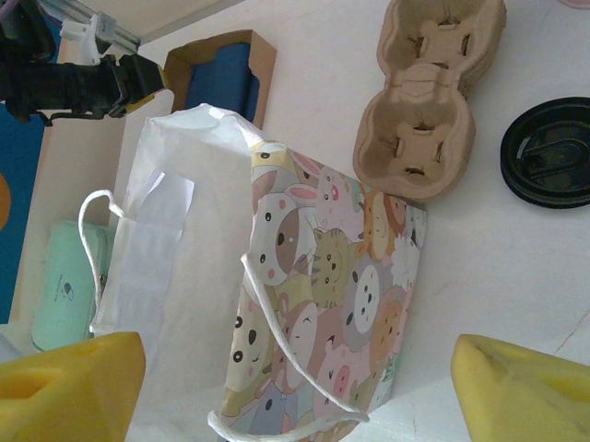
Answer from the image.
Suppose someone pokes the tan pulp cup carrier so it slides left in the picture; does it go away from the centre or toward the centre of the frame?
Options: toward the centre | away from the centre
toward the centre
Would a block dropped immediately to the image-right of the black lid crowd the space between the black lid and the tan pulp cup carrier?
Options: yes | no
no
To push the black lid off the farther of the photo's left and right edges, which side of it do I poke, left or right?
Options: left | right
right
